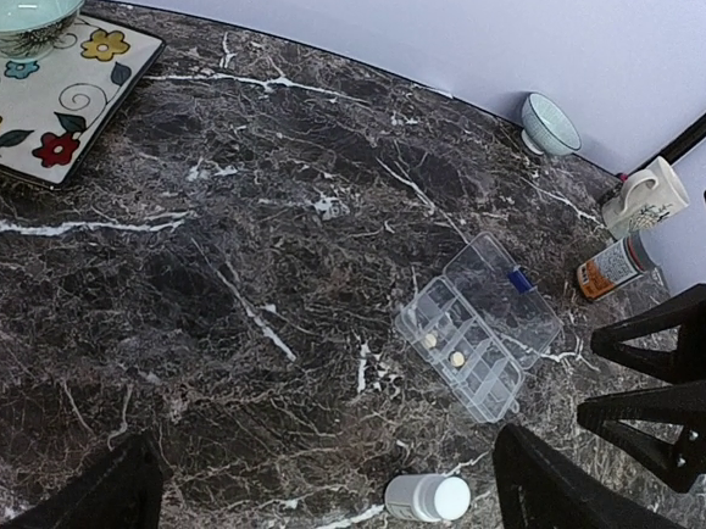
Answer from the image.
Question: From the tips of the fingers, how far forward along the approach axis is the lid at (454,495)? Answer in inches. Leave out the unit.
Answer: 2.8

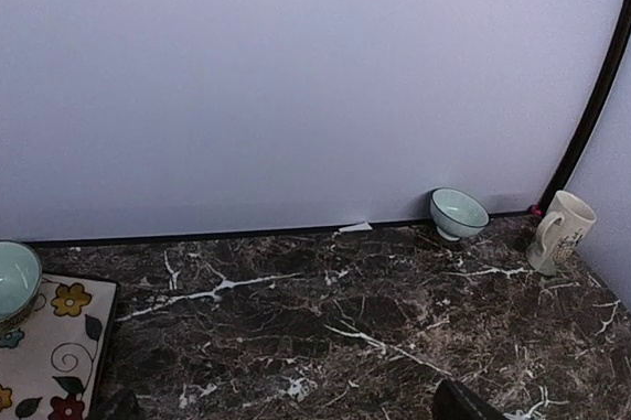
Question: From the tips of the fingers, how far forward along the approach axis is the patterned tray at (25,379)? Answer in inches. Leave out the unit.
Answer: 5.3

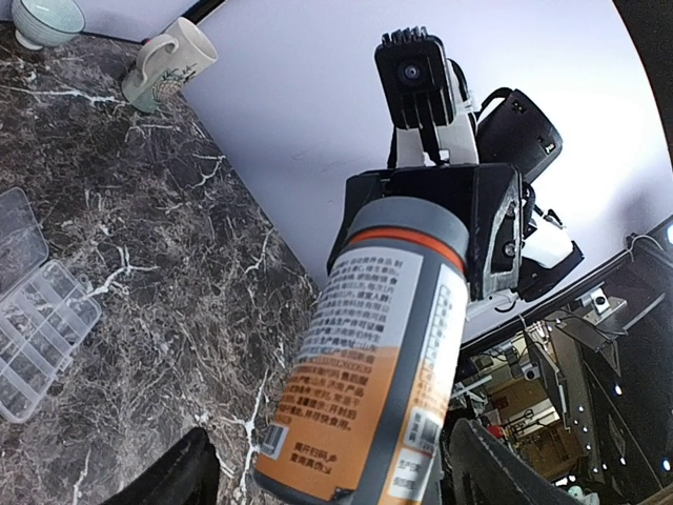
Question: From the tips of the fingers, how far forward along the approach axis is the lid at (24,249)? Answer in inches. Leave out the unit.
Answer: 5.7

